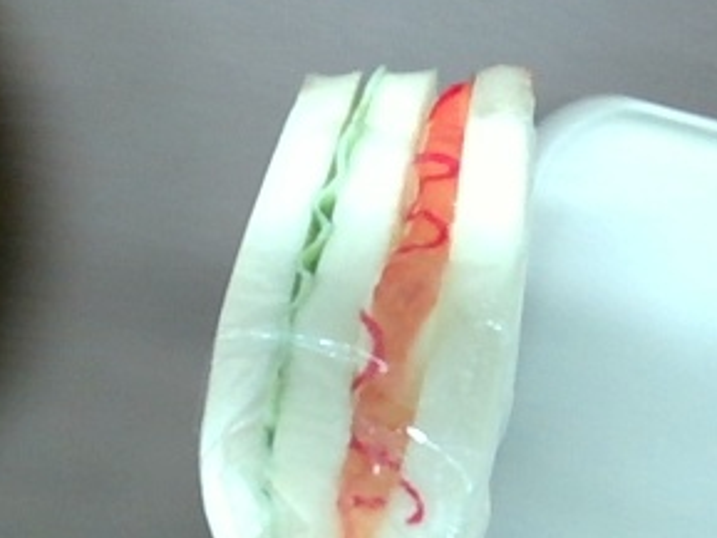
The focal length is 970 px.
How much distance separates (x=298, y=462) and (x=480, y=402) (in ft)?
0.097

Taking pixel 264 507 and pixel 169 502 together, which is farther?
pixel 169 502

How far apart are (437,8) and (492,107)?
0.551ft

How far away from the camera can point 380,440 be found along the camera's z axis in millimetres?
143

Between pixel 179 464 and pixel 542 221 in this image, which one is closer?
pixel 542 221

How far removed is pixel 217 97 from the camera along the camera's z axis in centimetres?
35.0

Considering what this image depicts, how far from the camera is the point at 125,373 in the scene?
367 millimetres

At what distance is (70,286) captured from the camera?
364 mm

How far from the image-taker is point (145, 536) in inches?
14.84

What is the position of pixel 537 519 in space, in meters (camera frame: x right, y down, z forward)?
(0.068, 0.096, 0.359)

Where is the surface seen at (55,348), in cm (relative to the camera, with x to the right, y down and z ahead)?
(-11.4, 3.1, 36.8)

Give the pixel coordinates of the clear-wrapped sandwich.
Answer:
[373, 400]

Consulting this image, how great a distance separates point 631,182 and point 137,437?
0.207 m

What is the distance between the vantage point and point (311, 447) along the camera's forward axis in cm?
14.3

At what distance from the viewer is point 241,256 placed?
166 mm

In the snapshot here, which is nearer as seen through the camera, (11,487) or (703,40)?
(703,40)

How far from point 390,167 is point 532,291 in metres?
0.183

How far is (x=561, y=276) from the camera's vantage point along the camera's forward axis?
34.5 centimetres
